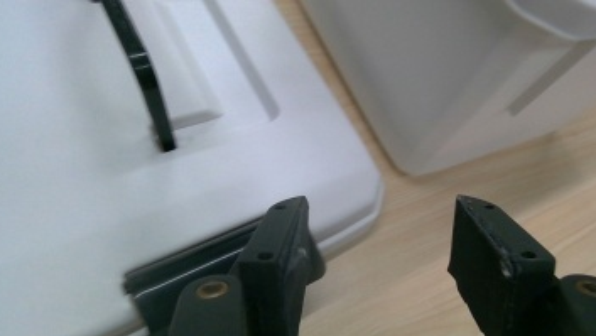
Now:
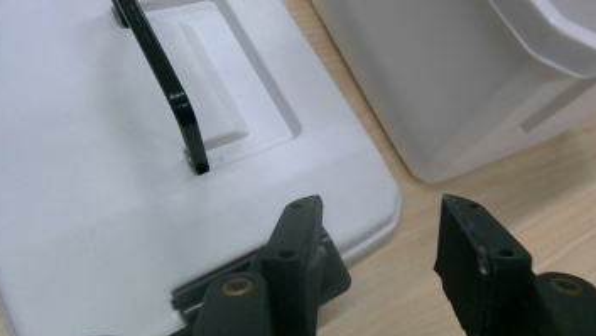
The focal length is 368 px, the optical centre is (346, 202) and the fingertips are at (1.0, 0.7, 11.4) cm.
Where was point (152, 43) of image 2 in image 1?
[117, 8]
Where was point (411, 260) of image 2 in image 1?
[394, 255]
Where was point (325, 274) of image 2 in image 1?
[304, 275]
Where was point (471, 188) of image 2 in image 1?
[458, 184]
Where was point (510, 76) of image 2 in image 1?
[498, 42]
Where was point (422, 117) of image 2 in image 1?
[406, 103]
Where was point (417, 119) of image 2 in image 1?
[401, 105]
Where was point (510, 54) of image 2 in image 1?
[498, 19]
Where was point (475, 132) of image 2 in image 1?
[460, 113]
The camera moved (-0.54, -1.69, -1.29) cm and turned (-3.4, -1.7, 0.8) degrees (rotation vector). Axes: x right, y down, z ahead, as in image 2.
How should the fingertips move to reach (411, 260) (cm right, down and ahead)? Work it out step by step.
Match in image 1: (394, 255)
Lens distortion: small
Without the rotation = (394, 255) rotated by (3.4, 1.7, -0.8) degrees = (405, 232)
Parallax in y = 232 − 260 = -28 px
Pixels from centre = 232 − 202 = 30 px
Depth = (focal length × move down − pixels from centre × move ahead) / parallax = (368 × (-1.69) − 30 × (-1.29)) / (-28) = (-621.92 − (-38.7)) / (-28) = -583.22 / (-28) = 20.8 cm
Right of the camera = (x − centre x) × depth / focal length = (411 − 346) × 20.8 / 368 = 3.7 cm
Down from the camera = (y − centre y) × depth / focal length = (260 − 202) × 20.8 / 368 = 3.3 cm
Offset = (right, down, depth) − fingertips = (3.7, 3.3, 20.8) − (1.0, 0.7, 11.4) = (2.7, 2.6, 9.4) cm
Between the fingers? no
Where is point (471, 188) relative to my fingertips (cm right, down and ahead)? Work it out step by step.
Match in image 1: (458, 184)
Lens distortion: small
Without the rotation = (458, 184) rotated by (3.4, 1.7, -0.8) degrees = (470, 160)
Parallax in y = 160 − 188 = -28 px
Pixels from centre = 160 − 202 = -42 px
Depth = (focal length × move down − pixels from centre × move ahead) / parallax = (368 × (-1.69) − (-42) × (-1.29)) / (-28) = (-621.92 − 54.18) / (-28) = -676.1 / (-28) = 24.1 cm
Right of the camera = (x − centre x) × depth / focal length = (471 − 346) × 24.1 / 368 = 8.2 cm
Down from the camera = (y − centre y) × depth / focal length = (188 − 202) × 24.1 / 368 = -0.9 cm
Offset = (right, down, depth) − fingertips = (8.2, -0.9, 24.1) − (1.0, 0.7, 11.4) = (7.2, -1.6, 12.7) cm
Between the fingers? no
